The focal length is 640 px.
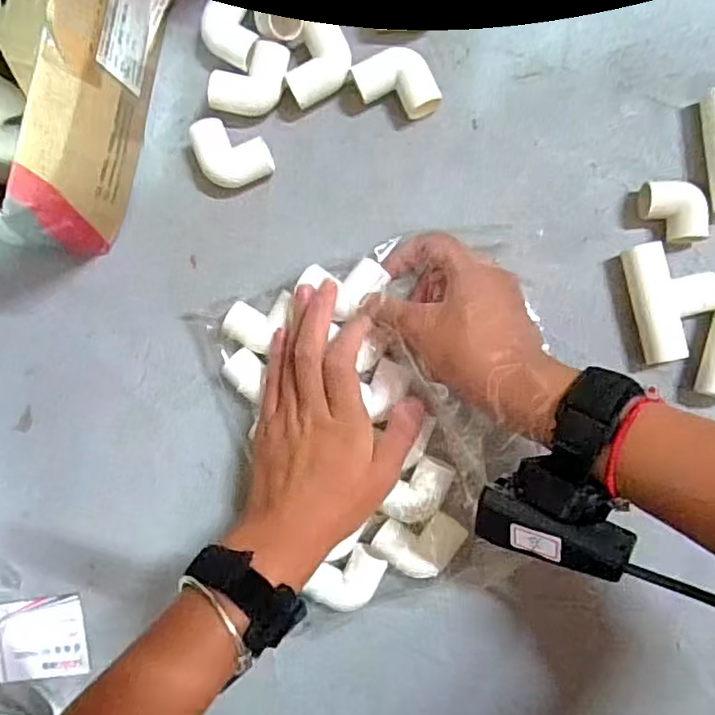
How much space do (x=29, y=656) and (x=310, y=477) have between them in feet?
0.88

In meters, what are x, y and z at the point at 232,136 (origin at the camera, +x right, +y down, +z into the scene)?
(-0.083, -0.146, 0.422)

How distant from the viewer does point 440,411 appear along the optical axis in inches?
15.86

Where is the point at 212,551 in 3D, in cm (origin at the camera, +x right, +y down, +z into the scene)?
(-8.2, 10.9, 35.8)

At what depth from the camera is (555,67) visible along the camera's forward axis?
0.41m

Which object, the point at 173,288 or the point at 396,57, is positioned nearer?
the point at 396,57

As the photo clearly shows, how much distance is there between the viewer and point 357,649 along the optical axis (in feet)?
1.39

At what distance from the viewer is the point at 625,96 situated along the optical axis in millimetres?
404

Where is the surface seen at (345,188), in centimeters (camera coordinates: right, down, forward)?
(-0.8, -11.3, 42.6)

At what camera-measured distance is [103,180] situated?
0.40 m

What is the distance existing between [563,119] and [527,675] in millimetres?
358

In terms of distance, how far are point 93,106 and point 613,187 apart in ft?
1.04

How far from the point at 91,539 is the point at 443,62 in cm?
40.3

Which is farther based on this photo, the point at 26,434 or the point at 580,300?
the point at 26,434

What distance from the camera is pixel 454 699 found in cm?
41.8

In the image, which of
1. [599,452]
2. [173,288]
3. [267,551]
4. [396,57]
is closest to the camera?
[599,452]

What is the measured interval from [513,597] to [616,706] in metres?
0.10

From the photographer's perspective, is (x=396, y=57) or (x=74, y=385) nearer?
(x=396, y=57)

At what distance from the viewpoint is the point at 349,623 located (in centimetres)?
42.3

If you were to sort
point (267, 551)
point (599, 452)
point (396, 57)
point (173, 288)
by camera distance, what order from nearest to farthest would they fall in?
point (599, 452) < point (267, 551) < point (396, 57) < point (173, 288)

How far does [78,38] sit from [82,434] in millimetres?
255

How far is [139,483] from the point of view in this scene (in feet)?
1.46

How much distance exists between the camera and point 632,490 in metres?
0.28
